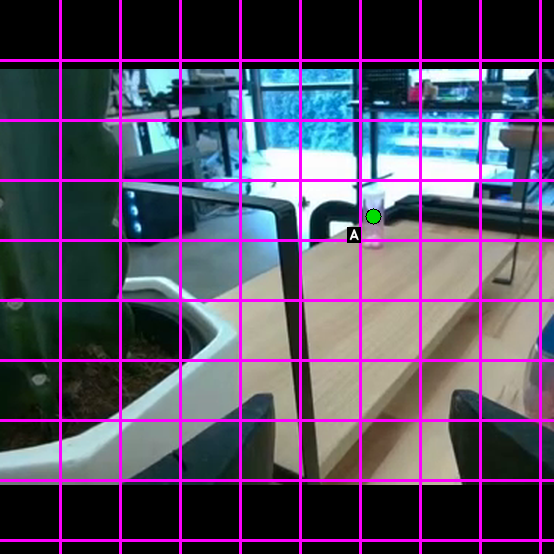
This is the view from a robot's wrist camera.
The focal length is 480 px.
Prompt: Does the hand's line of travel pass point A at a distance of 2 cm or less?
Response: No

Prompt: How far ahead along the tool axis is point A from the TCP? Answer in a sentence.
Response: The approach depth from the fingertips to point A is about 44.4 cm.

